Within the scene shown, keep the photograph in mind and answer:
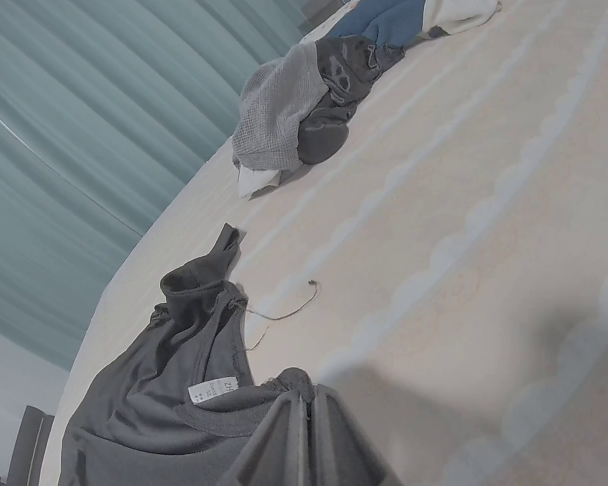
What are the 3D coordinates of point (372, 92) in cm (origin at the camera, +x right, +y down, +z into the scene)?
(9.5, -21.0, 32.8)

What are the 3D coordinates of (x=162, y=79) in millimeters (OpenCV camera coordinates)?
(-735, -866, 1128)

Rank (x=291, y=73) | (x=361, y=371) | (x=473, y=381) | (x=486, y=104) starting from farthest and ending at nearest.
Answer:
(x=291, y=73)
(x=486, y=104)
(x=361, y=371)
(x=473, y=381)

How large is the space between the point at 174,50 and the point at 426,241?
5.135 feet

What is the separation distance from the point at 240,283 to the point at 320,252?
9.1 cm

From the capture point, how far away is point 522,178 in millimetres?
115

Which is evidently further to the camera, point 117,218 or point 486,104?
point 117,218

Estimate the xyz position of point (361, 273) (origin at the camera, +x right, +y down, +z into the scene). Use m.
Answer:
(0.035, 0.018, 0.153)

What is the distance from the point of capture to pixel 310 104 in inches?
11.70

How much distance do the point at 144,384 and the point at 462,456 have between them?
0.27 metres

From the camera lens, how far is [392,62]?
351mm

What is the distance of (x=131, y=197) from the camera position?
1.33 meters

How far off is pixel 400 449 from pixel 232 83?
1573 mm

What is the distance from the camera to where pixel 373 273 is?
0.483 feet

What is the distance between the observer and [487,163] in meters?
0.14

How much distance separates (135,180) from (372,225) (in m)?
1.55

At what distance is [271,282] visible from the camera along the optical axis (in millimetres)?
205

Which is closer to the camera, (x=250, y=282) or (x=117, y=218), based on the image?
(x=250, y=282)

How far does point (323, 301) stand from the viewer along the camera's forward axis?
15.8cm

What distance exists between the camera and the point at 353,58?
332mm

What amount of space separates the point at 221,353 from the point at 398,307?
0.14m

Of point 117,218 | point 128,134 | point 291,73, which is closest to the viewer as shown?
point 291,73

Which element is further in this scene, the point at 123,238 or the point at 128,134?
the point at 123,238
